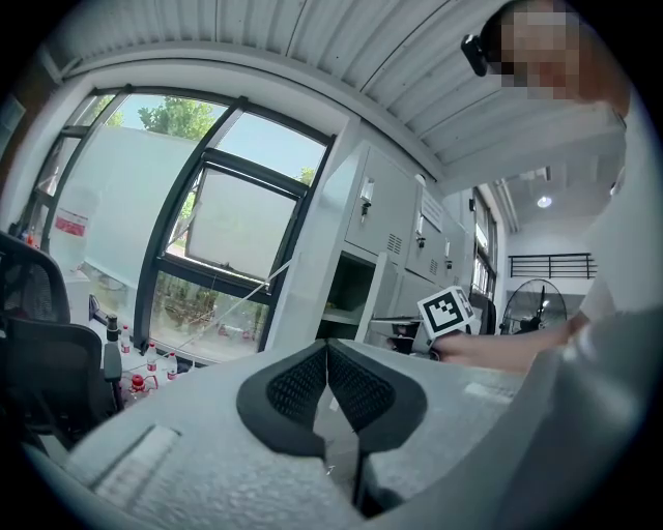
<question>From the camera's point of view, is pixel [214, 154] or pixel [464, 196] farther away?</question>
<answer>Pixel [464, 196]</answer>
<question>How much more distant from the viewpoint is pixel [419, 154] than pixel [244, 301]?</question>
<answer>7.2 inches</answer>
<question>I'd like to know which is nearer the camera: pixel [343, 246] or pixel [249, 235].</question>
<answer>Pixel [343, 246]</answer>
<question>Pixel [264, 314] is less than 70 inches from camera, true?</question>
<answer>Yes</answer>
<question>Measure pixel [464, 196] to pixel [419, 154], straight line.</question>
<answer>55.0 inches</answer>
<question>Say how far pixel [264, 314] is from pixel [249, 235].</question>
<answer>24.5 inches</answer>
